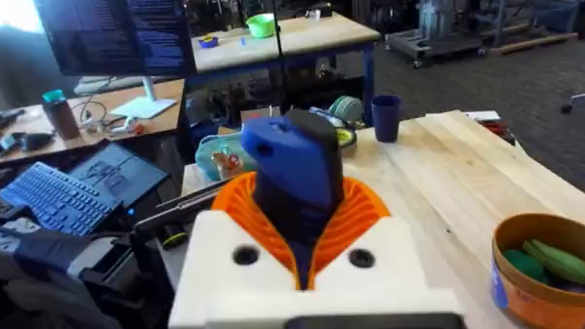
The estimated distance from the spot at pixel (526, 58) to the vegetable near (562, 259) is 12 feet.
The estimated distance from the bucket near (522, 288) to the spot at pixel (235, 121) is 8 feet.
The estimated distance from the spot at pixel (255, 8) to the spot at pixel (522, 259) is 12 feet.
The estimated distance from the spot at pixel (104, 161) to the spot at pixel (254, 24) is 6 feet.
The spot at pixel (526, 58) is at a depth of 11 feet.
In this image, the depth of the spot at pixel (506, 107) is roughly 9 feet.
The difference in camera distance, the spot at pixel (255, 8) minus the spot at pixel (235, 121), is 3 feet.
